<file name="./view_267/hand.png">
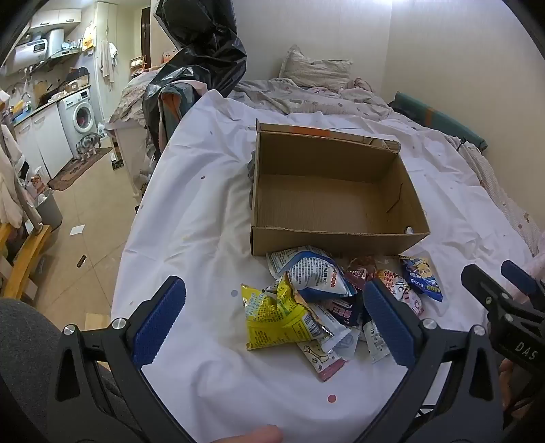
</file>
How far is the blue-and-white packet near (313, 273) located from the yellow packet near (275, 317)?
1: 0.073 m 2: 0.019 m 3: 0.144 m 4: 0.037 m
1
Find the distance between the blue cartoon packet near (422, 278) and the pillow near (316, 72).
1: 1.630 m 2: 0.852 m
1
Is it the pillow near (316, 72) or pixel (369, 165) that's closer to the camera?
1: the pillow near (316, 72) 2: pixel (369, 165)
2
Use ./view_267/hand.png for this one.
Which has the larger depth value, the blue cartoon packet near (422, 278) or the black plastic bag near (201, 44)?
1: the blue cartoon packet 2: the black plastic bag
2
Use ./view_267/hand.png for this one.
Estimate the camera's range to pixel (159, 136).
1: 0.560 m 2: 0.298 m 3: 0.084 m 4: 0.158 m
1
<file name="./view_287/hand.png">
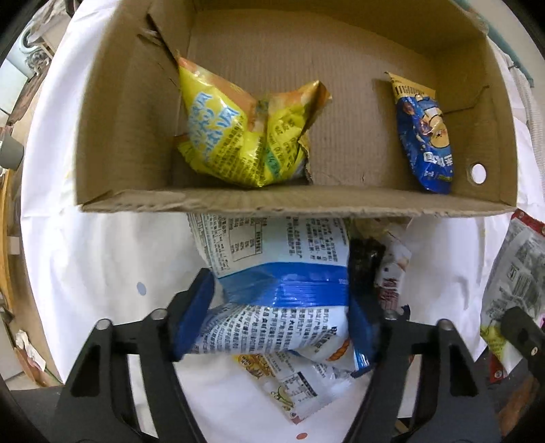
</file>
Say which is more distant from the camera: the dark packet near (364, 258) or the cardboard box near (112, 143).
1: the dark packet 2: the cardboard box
1
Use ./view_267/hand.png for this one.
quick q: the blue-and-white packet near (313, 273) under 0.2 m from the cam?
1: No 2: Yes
1
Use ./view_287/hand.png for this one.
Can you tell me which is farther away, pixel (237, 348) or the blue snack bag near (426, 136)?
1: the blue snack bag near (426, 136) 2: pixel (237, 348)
1
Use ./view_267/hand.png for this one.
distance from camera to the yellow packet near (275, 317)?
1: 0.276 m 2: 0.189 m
2
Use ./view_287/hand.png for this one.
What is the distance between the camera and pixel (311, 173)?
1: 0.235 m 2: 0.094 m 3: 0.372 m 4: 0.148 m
4
